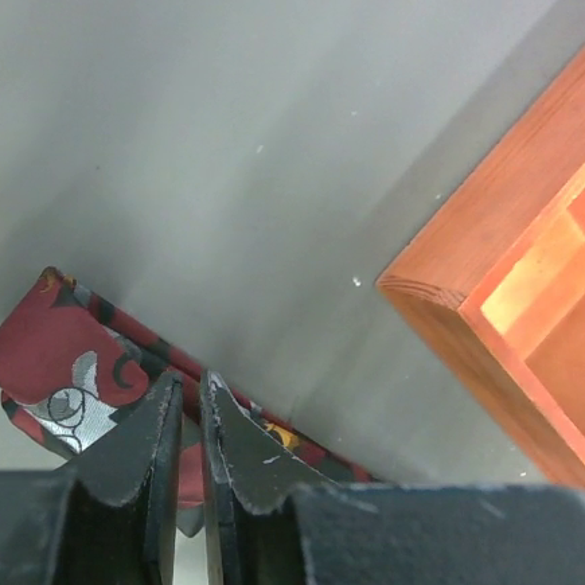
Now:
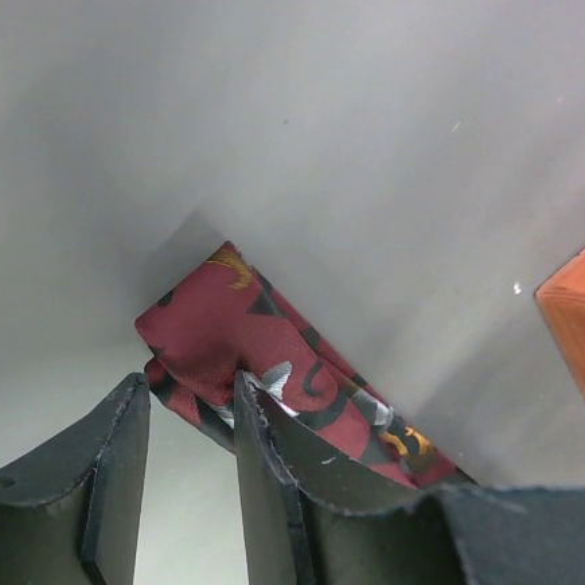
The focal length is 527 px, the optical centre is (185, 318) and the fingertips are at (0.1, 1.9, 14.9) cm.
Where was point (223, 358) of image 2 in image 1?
[45, 368]
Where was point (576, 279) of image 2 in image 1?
[404, 267]
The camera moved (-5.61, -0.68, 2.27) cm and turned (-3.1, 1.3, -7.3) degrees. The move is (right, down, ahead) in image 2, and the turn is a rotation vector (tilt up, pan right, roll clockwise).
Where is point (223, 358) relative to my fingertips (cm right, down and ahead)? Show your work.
Same point in image 1: (45, 368)
Lens distortion: small
Corrected for the turn = (45, 368) rotated by (3.1, -1.3, 7.3) degrees = (29, 321)
Parallax in x = 29 - 223 = -194 px
Pixels from centre = 29 - 185 = -156 px
Depth = (focal length * move right - pixels from centre * move ahead) / parallax = (527 * (-5.61) - (-156) * 2.27) / (-194) = (-2956.47 - (-354.12)) / (-194) = -2602.35 / (-194) = 13.4 cm
Right of the camera = (x - centre x) * depth / focal length = (223 - 185) * 13.4 / 527 = 1.0 cm
Down from the camera = (y - centre y) * depth / focal length = (358 - 318) * 13.4 / 527 = 1.0 cm
From the fingertips = (right, down, depth) - fingertips = (1.0, 1.0, 13.4) - (0.1, 1.9, 14.9) = (0.9, -0.9, -1.5) cm
Between the fingers? maybe
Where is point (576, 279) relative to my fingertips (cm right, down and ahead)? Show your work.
Same point in image 1: (404, 267)
Lens distortion: small
Corrected for the turn = (404, 267) rotated by (3.1, -1.3, 7.3) degrees = (398, 266)
Parallax in x = 398 - 576 = -178 px
Pixels from centre = 398 - 185 = 213 px
Depth = (focal length * move right - pixels from centre * move ahead) / parallax = (527 * (-5.61) - 213 * 2.27) / (-178) = (-2956.47 - 483.51) / (-178) = -3439.98 / (-178) = 19.3 cm
Right of the camera ≈ 14.5 cm
Down from the camera ≈ -1.5 cm
From the fingertips = (right, down, depth) - fingertips = (14.5, -1.5, 19.3) - (0.1, 1.9, 14.9) = (14.4, -3.4, 4.4) cm
Between the fingers? no
